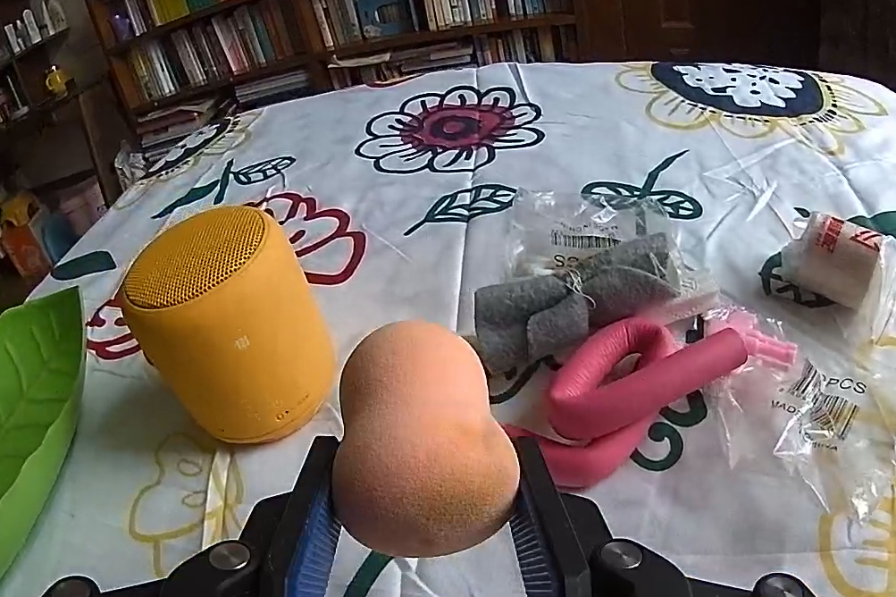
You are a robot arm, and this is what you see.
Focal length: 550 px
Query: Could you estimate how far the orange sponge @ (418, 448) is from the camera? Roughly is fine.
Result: The orange sponge @ (418, 448) sits about 10cm away.
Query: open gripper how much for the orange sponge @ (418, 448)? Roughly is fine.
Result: Approximately 3cm.
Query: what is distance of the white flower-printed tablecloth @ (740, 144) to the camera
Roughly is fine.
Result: Roughly 32cm.
